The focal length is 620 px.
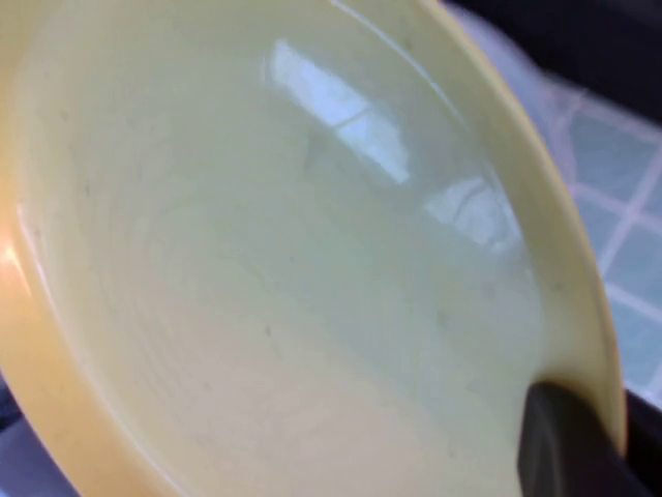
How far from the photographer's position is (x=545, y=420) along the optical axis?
0.329 ft

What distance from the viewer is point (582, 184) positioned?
332 mm

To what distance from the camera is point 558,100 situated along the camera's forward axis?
0.331 m

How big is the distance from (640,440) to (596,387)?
0.68 inches

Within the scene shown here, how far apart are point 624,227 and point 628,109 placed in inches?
2.36

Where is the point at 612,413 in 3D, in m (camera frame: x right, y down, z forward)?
(0.047, 0.025, 0.102)

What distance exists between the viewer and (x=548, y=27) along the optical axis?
326 mm

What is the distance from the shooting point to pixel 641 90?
314 millimetres

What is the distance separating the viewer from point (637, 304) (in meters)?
0.323

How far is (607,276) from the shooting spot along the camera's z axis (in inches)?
12.93

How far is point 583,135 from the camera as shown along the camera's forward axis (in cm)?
33.0

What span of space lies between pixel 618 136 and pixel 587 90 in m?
0.028

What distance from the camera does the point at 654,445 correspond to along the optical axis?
9.2 cm

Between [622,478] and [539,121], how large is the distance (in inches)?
10.24

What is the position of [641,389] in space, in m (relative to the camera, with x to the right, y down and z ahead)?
(0.163, 0.069, 0.323)

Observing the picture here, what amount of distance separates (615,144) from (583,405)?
0.262 metres

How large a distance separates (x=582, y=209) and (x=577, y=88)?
0.063 meters

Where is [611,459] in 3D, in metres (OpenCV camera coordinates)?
(0.040, 0.028, 0.086)
